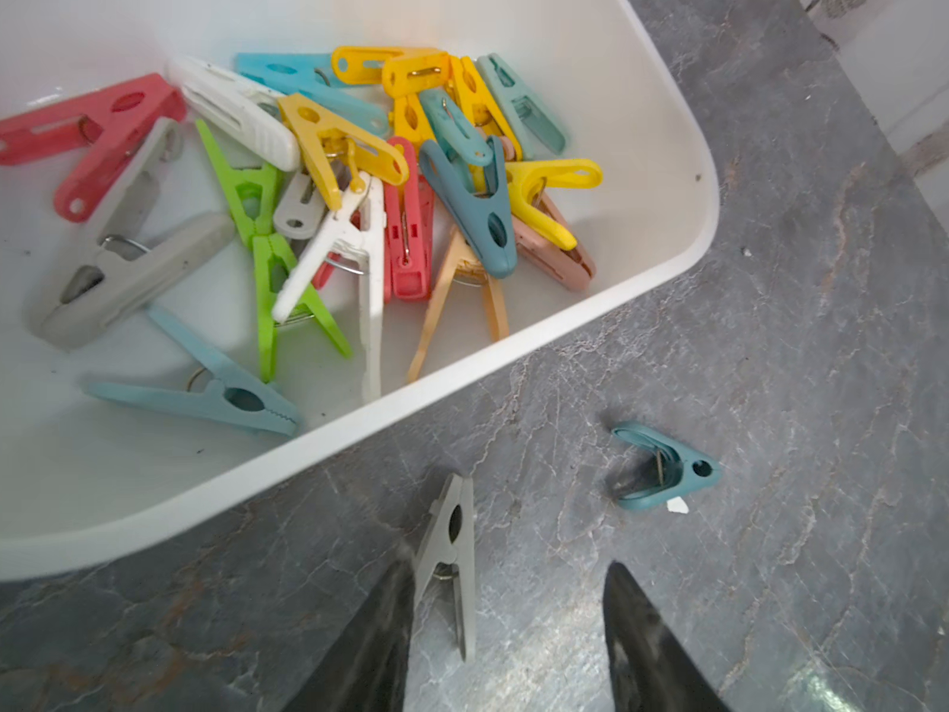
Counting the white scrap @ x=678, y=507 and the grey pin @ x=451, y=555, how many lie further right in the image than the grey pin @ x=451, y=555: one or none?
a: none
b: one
b
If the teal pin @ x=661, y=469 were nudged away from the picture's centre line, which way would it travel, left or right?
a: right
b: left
a
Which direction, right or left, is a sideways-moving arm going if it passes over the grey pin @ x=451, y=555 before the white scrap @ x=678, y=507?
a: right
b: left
a
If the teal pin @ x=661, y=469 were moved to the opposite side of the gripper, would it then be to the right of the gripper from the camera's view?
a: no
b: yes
a
